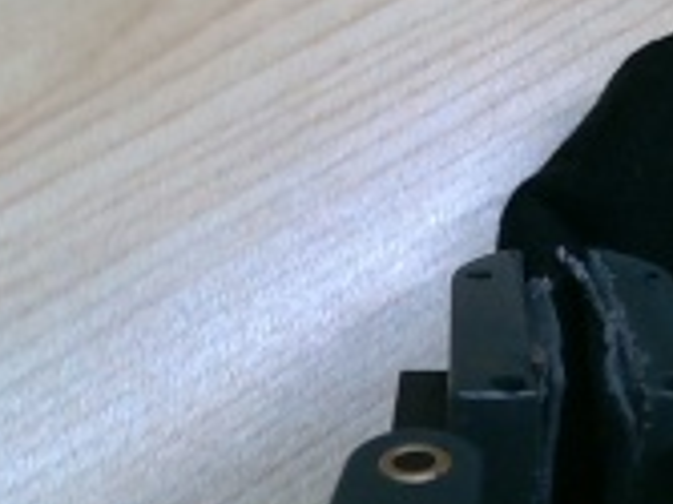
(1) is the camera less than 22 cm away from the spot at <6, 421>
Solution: yes
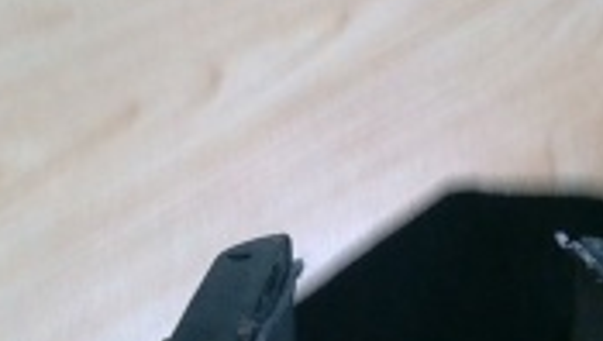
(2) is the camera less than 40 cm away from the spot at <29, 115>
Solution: yes
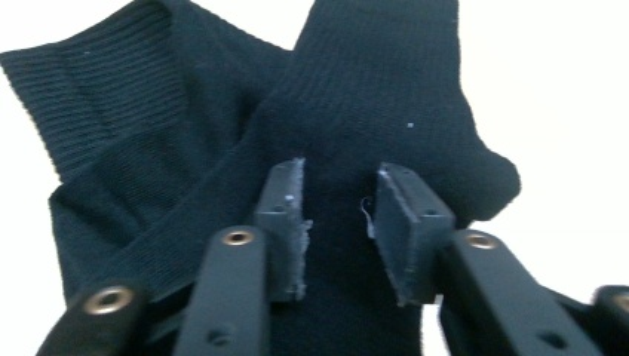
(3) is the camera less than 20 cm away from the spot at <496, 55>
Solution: yes
